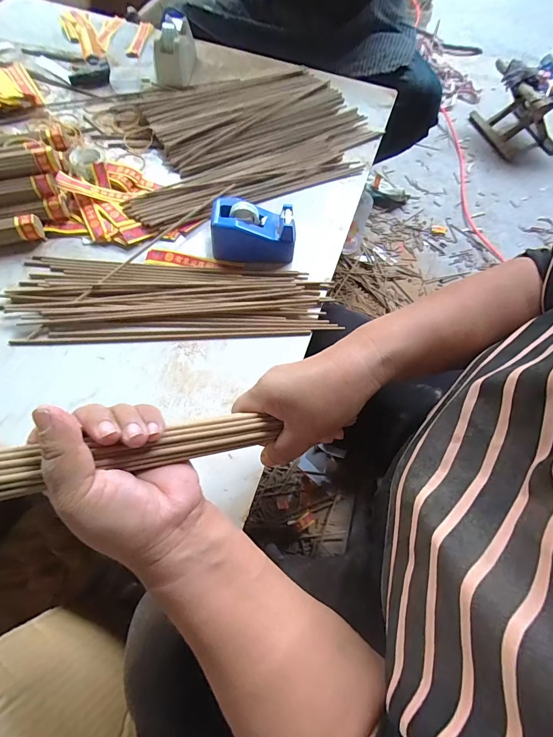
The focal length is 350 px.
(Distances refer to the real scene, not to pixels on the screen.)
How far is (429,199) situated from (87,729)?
1359 millimetres

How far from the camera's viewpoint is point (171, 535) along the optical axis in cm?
20.5

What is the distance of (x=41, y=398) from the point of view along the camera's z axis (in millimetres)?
345

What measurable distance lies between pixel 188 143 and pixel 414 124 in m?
0.499

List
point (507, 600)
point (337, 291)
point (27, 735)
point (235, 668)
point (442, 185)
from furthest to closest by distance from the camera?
point (442, 185) > point (337, 291) > point (27, 735) > point (235, 668) > point (507, 600)

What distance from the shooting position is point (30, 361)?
36.4cm

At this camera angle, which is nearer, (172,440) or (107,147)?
(172,440)

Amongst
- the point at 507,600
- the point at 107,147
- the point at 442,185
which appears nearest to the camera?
the point at 507,600

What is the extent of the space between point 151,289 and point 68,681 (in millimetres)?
375

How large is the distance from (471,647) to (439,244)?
3.670ft

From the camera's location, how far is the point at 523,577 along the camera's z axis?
15.0cm

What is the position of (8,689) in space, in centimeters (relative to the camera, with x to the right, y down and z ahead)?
(-20.7, 24.9, 27.4)

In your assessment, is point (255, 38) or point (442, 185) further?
point (442, 185)

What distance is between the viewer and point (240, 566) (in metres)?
0.220

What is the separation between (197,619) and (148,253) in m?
0.383

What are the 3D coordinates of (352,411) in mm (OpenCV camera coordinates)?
(53, 29, 245)

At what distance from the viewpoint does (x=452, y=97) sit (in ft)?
4.569

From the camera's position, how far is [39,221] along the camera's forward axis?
42.2 centimetres

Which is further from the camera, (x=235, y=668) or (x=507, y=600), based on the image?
(x=235, y=668)

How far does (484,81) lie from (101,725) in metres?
2.079

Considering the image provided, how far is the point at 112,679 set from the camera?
0.327 m

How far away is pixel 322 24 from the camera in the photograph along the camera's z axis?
71.0cm

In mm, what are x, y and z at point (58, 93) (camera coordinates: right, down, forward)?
(-353, -445, 574)
